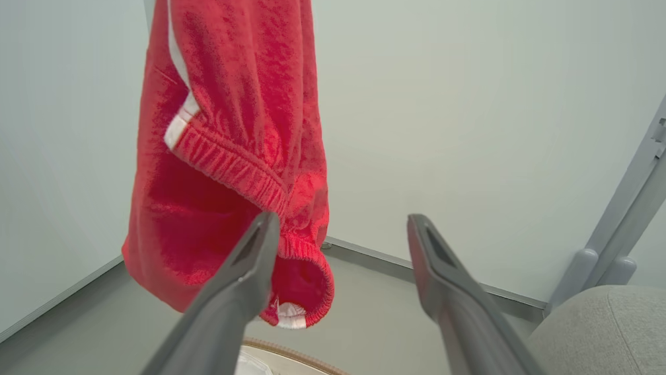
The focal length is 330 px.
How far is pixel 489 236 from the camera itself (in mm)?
695

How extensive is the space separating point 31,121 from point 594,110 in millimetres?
938

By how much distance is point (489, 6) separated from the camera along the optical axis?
56.5cm

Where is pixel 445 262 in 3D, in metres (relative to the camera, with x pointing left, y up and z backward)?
(-0.029, -0.019, -0.083)

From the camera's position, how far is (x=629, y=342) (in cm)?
30.6

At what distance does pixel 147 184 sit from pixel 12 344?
0.80m

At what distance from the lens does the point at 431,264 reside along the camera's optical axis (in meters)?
0.08

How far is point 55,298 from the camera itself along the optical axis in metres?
0.60

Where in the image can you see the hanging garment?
(232, 137)

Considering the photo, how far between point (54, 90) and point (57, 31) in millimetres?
94

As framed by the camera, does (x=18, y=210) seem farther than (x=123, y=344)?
No

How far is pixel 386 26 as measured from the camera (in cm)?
63.3

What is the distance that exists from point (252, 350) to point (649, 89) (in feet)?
2.46

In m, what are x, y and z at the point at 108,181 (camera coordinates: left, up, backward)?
(0.465, 0.013, -0.665)

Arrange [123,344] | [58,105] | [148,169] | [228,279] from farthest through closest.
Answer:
[123,344], [58,105], [148,169], [228,279]

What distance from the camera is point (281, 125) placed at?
5.77 inches

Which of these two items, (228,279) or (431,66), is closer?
(228,279)

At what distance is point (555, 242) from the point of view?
64.8 centimetres
